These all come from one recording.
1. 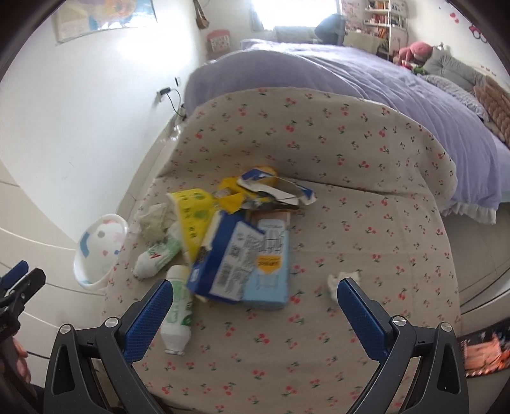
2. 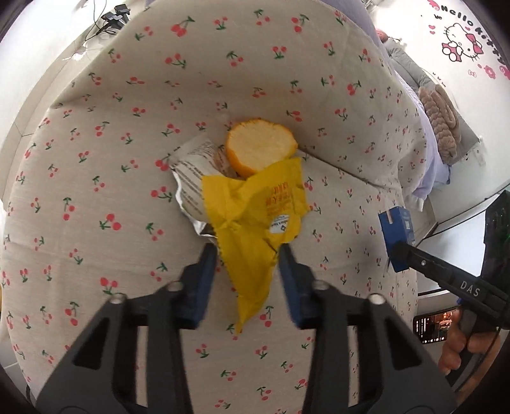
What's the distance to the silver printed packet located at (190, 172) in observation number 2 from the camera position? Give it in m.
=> From the lens, the silver printed packet located at (190, 172) in observation number 2 is about 0.139 metres away.
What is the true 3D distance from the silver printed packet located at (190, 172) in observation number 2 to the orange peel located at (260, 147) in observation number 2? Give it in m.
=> distance from the silver printed packet located at (190, 172) in observation number 2 to the orange peel located at (260, 147) in observation number 2 is roughly 0.062 metres
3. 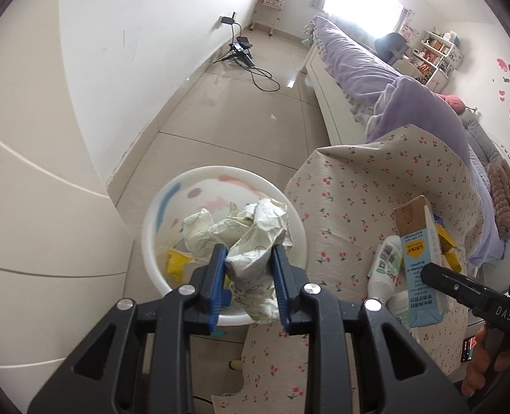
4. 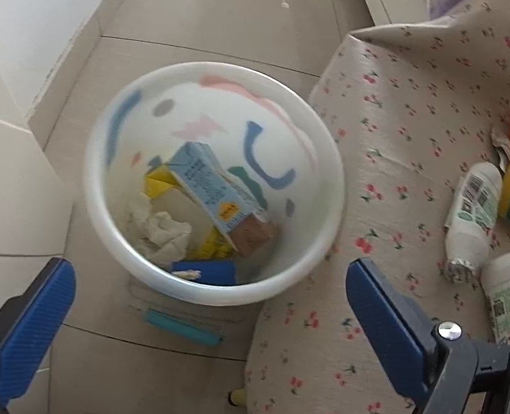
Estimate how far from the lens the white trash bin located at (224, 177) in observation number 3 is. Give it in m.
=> Looking through the camera, the white trash bin located at (224, 177) in observation number 3 is about 0.263 metres away.
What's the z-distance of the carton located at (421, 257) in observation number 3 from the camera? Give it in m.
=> The picture puts the carton located at (421, 257) in observation number 3 at a depth of 0.130 metres.
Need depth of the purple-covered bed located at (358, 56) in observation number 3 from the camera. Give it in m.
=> Along the camera's viewing axis, the purple-covered bed located at (358, 56) in observation number 3 is 0.599 metres out.
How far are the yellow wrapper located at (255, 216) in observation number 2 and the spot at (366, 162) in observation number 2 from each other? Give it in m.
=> distance from the yellow wrapper located at (255, 216) in observation number 2 to the spot at (366, 162) in observation number 2 is roughly 0.194 metres
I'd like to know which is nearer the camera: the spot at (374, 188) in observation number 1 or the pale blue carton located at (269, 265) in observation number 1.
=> Measured from the camera, the closer of the spot at (374, 188) in observation number 1 and the pale blue carton located at (269, 265) in observation number 1 is the pale blue carton located at (269, 265) in observation number 1.
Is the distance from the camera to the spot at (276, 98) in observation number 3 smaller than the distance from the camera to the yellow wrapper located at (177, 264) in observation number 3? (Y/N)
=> N
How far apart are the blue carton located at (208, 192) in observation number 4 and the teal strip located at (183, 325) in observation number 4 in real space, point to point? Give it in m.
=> A string stretched from the blue carton located at (208, 192) in observation number 4 to the teal strip located at (183, 325) in observation number 4 would measure 0.154 metres.
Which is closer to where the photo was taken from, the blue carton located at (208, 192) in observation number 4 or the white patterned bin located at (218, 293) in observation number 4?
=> Out of the blue carton located at (208, 192) in observation number 4 and the white patterned bin located at (218, 293) in observation number 4, closest to the camera is the white patterned bin.
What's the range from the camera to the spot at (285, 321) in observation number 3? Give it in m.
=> Along the camera's viewing axis, the spot at (285, 321) in observation number 3 is 0.068 metres out.
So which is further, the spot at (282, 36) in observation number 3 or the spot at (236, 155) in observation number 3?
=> Checking the spot at (282, 36) in observation number 3 against the spot at (236, 155) in observation number 3, the farther from the camera turns out to be the spot at (282, 36) in observation number 3.
